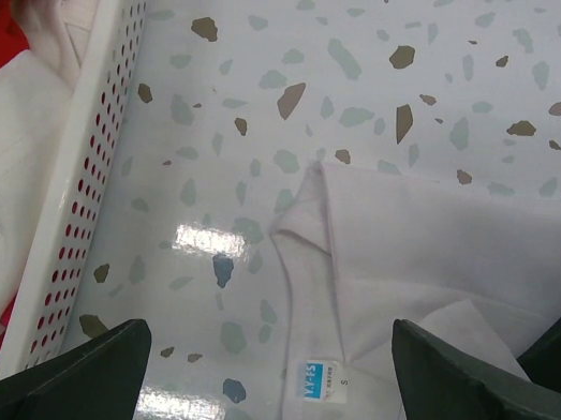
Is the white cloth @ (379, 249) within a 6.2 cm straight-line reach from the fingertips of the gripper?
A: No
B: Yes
A: No

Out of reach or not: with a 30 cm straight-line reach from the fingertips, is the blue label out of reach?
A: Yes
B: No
B: No

